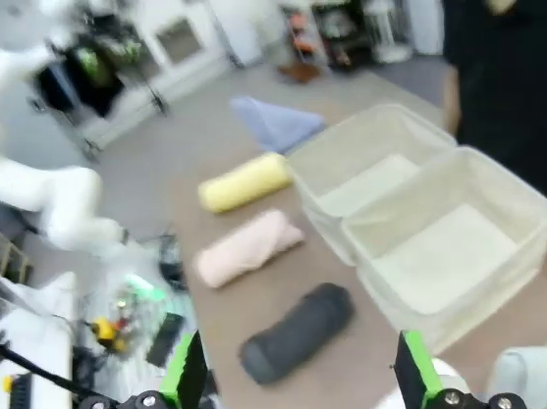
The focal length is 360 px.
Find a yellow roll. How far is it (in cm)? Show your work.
Position in the image: (263, 176)
Edges: (237, 168), (251, 200)
Size in the image = sqrt((251 - 237)**2 + (200 - 168)**2) = 35 px
Real size ~ 8.8 cm
Distance from the camera = focal length * real size / size in the image = 360 * 8.8 / 35 = 90.5 cm
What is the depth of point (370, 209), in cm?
56.9
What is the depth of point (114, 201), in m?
2.921
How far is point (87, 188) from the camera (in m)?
0.808
